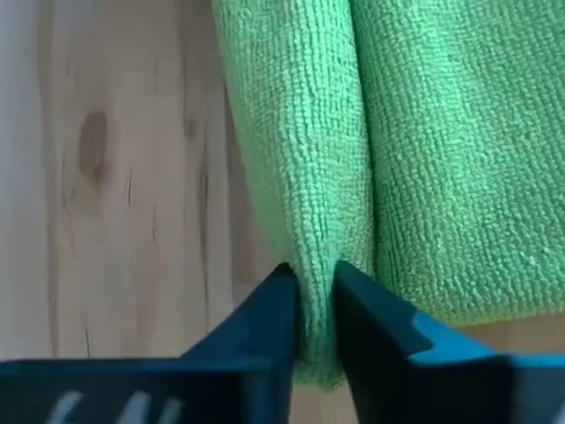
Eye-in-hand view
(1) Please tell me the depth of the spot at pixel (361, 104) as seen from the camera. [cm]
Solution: 11.5 centimetres
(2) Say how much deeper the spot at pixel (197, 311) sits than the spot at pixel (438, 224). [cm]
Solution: 4.3 centimetres
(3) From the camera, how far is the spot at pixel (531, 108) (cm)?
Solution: 11.2 centimetres
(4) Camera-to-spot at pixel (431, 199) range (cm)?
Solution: 10.9 centimetres
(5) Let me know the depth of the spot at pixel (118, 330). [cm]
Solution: 16.5 centimetres
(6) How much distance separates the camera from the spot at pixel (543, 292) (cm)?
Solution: 10.3 centimetres
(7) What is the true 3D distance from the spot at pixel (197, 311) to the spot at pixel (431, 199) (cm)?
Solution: 9.7 centimetres
